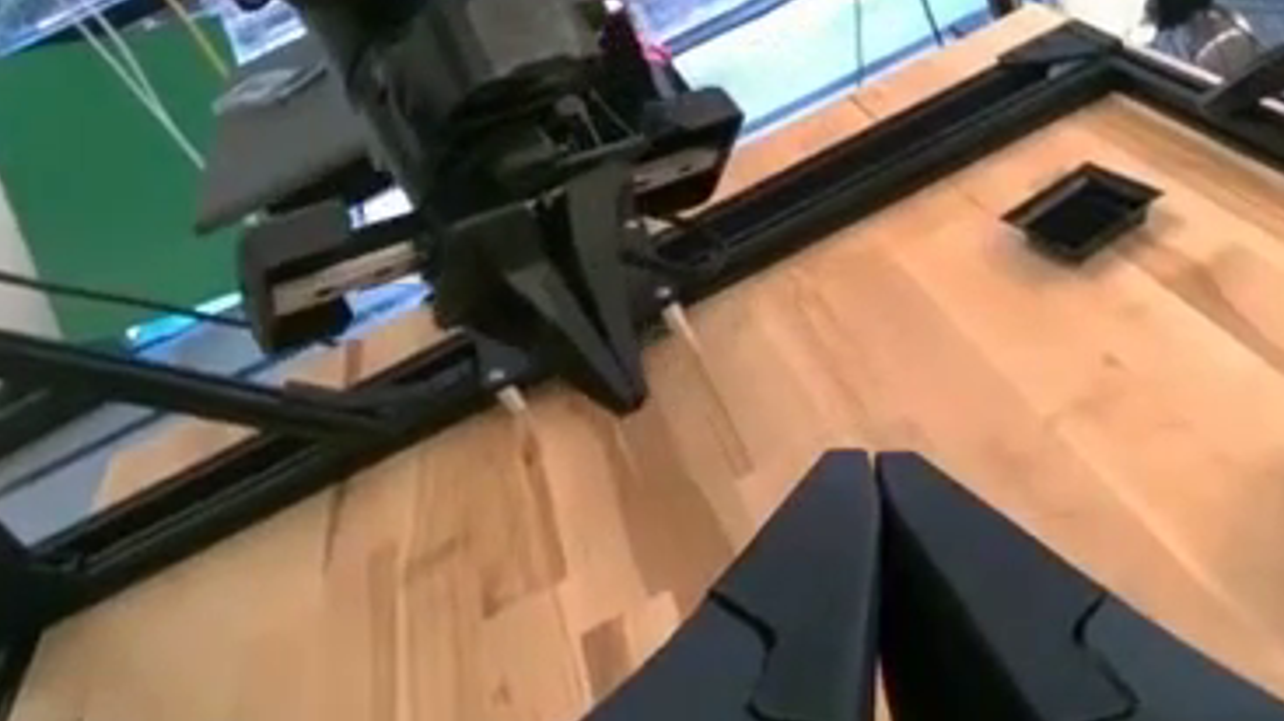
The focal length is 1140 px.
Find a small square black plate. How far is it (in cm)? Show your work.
Pixel: (1079, 215)
Opposite edges: (1033, 243), (1131, 182)
Apparent size = √((1131 - 1033)² + (243 - 182)²) = 115 px
Physical size ≈ 6.3 cm
Distance from the camera = focal length · physical size / apparent size = 1140 · 6.3 / 115 = 62.5 cm
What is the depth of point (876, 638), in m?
0.078
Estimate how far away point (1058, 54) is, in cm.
74.3
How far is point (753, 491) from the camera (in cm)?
52.7
